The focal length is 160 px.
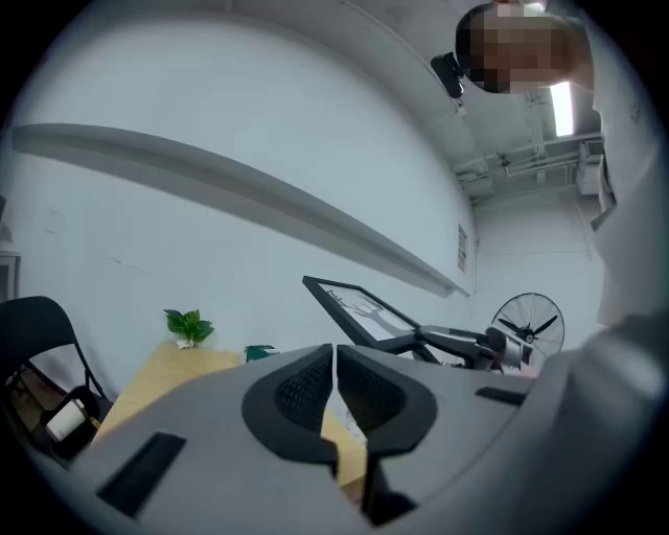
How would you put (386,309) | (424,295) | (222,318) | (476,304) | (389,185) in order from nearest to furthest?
(386,309)
(222,318)
(389,185)
(424,295)
(476,304)

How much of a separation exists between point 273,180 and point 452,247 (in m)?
1.803

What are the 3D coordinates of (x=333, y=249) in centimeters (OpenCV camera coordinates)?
(-0.4, -10.6, 88.0)

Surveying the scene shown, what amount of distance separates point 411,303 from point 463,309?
1.624 metres

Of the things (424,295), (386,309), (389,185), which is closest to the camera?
(386,309)

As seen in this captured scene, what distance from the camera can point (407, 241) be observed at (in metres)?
0.991

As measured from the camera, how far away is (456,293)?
1.896 metres

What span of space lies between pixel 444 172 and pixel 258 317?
2.461 m

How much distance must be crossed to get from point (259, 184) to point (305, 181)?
8.24 inches

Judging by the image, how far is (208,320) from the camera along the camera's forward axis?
1.821ft

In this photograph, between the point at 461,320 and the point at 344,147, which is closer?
the point at 344,147

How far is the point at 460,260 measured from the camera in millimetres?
1717

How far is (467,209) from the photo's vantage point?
2.101 m

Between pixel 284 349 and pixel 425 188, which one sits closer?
pixel 284 349

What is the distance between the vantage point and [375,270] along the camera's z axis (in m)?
1.050

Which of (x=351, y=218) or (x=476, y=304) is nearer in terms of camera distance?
(x=351, y=218)

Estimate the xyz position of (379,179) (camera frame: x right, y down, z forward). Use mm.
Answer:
(278, -548, 877)

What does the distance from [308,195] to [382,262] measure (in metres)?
0.684

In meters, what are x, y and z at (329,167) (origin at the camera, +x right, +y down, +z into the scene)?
(-0.023, -0.484, 0.684)

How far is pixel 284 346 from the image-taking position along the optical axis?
0.726 metres

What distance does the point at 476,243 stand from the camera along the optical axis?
2226 millimetres

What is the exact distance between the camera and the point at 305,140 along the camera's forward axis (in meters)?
0.619

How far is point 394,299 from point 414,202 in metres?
0.767
